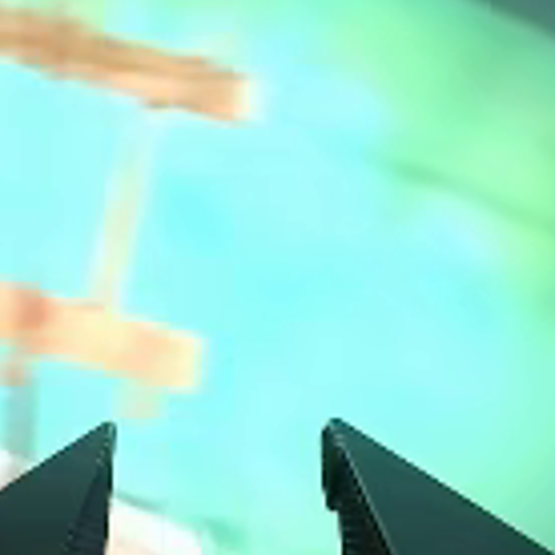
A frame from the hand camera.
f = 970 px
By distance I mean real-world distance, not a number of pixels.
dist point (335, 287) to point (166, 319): 6.5 cm
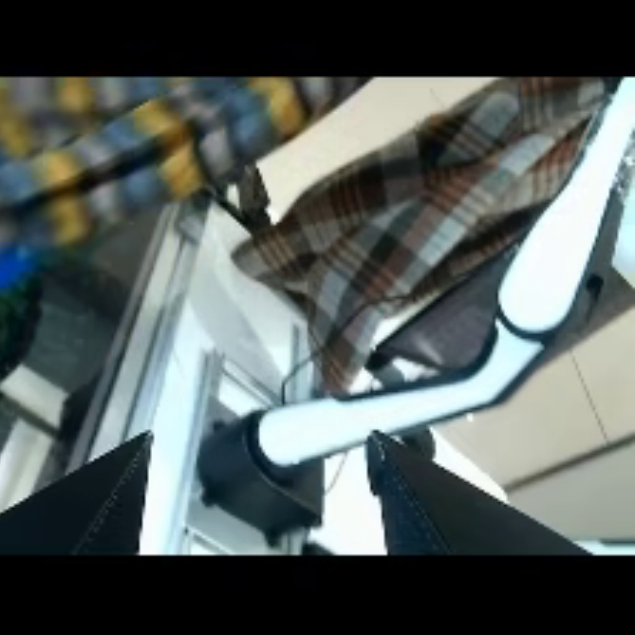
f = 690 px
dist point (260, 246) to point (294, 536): 48.7 cm
